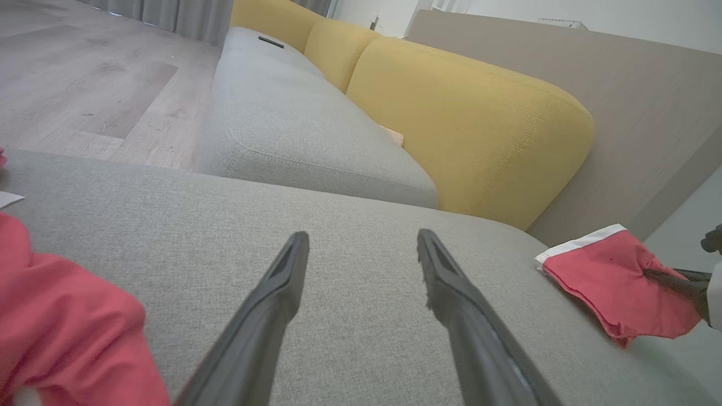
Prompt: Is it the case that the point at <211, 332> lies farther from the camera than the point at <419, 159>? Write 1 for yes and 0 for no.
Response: 0

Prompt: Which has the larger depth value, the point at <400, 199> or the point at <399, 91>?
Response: the point at <399, 91>

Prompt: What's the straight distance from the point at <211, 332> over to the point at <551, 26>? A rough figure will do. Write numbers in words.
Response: one hundred twenty-six centimetres

